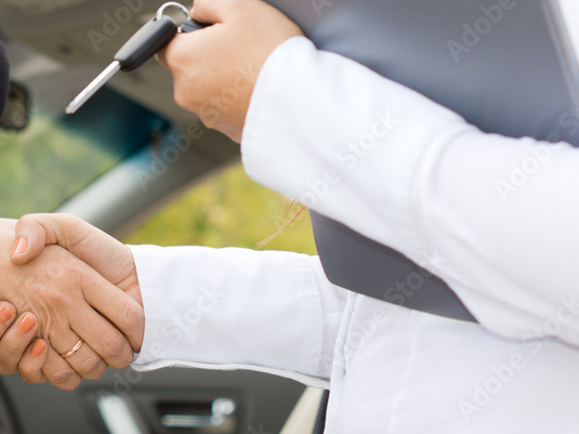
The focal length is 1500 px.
- measured depth of the car key: 1.000 m
